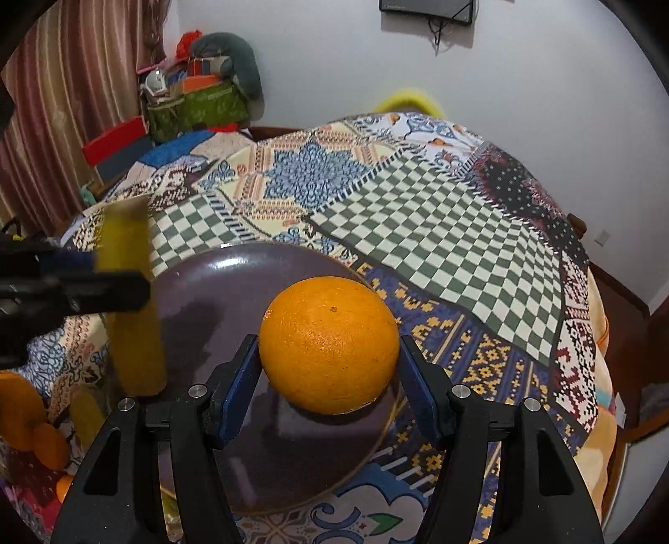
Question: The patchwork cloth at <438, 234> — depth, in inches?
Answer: It's about 9.4 in away.

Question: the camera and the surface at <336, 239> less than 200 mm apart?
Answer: No.

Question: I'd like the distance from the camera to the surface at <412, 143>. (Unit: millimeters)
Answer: Around 326 mm.

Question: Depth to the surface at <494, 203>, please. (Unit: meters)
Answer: The depth is 0.279 m.

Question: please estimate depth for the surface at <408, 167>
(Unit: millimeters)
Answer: The surface at <408, 167> sits about 306 mm away.

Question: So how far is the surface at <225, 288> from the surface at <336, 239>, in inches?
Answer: Best guess: 4.3 in.

